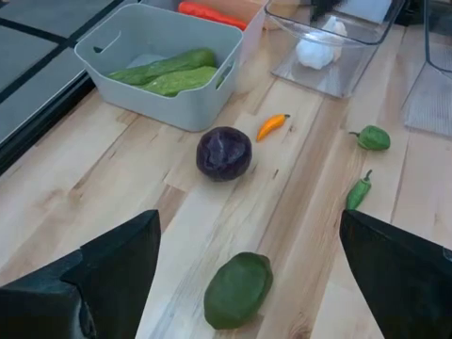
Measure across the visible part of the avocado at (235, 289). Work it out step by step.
Actual size ≈ 4.8 cm
Opposite edges: (212, 278), (262, 303)
Size in the image = √((262 - 212)² + (303 - 278)²) = 56 px
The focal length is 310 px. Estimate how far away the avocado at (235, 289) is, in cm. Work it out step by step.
Depth = focal length × actual size / size in the image = 310 × 4.8 / 56 = 26.6 cm
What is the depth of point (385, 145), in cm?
37.9
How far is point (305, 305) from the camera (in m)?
0.291
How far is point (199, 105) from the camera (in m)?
0.373
